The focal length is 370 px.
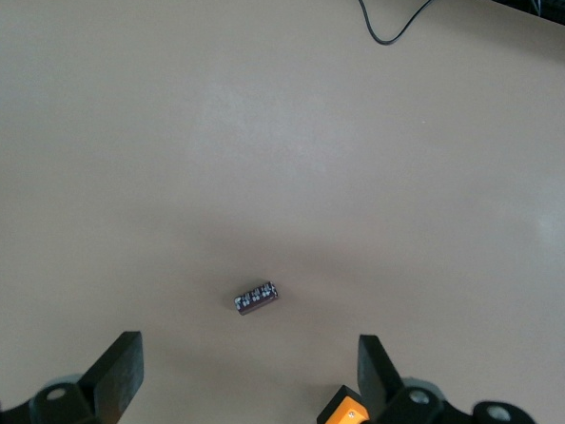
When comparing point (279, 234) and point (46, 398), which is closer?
point (46, 398)

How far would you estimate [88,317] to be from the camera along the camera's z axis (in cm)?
57.9

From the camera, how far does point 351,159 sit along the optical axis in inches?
21.96

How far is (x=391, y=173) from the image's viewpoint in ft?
1.838

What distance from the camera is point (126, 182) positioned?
55.9cm

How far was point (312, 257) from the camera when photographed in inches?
22.51

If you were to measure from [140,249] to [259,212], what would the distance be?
7.65 inches

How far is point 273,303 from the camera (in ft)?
1.899

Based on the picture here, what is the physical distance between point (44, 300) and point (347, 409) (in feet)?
1.636

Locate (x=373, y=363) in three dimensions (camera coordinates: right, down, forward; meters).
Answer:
(0.031, 0.051, 0.124)

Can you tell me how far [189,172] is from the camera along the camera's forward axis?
0.558 meters

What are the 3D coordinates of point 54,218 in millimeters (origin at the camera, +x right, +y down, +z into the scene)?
(-354, 10, 564)

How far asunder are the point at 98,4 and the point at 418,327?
0.693 metres

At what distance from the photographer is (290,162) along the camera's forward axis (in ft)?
1.829

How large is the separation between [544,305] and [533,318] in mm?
26

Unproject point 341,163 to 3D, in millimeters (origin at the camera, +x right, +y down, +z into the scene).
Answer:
(90, -74, 558)

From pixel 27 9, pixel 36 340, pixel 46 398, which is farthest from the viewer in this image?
pixel 36 340

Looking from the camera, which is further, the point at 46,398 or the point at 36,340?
the point at 36,340

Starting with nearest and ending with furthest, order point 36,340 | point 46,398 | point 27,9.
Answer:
point 46,398
point 27,9
point 36,340

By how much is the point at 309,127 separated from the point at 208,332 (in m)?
0.356

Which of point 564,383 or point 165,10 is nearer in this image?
point 165,10

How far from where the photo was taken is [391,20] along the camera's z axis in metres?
0.538

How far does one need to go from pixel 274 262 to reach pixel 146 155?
10.03 inches
